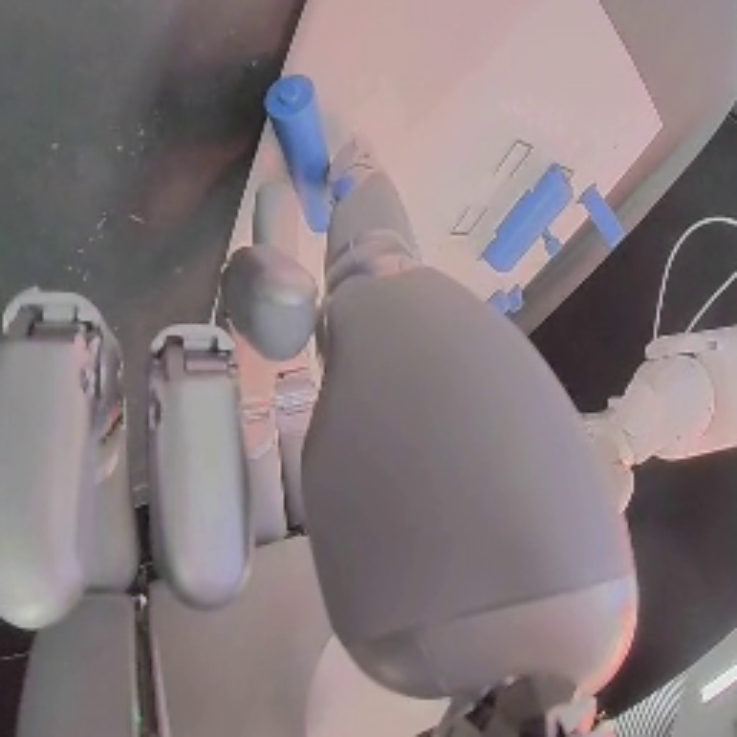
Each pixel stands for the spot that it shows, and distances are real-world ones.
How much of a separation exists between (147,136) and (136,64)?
20mm

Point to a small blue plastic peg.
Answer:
[293,127]

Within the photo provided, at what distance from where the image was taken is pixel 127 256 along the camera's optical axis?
120 mm

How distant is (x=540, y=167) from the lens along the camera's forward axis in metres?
0.183

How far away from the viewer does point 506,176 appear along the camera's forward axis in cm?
18.0

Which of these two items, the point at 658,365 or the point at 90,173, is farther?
the point at 658,365

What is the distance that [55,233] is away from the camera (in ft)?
0.309

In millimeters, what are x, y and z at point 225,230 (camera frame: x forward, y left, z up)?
(137, 55, 41)

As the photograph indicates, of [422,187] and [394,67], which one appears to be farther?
[422,187]

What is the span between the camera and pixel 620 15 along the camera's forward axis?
0.469ft

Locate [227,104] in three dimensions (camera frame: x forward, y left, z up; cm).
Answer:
(9.8, 4.2, 6.2)

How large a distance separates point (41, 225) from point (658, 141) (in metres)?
0.517

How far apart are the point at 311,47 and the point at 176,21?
0.038 meters

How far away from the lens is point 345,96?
0.112 m

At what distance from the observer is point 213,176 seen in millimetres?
116

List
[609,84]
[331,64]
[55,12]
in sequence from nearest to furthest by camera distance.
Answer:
[55,12] → [331,64] → [609,84]

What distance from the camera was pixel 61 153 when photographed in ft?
0.255

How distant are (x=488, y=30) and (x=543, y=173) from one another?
88 mm
